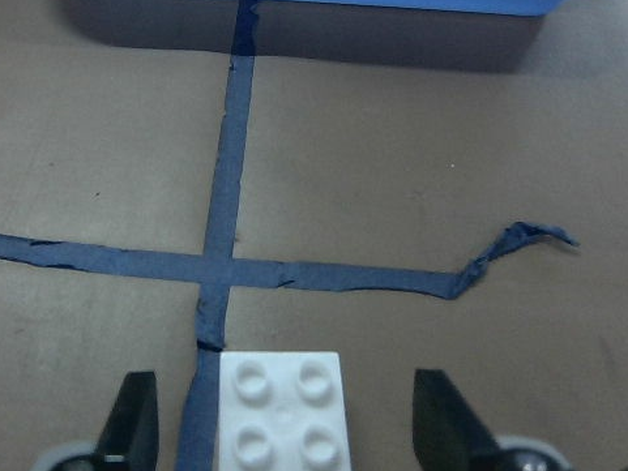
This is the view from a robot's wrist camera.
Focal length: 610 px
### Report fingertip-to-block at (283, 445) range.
Roughly 1.4 cm.

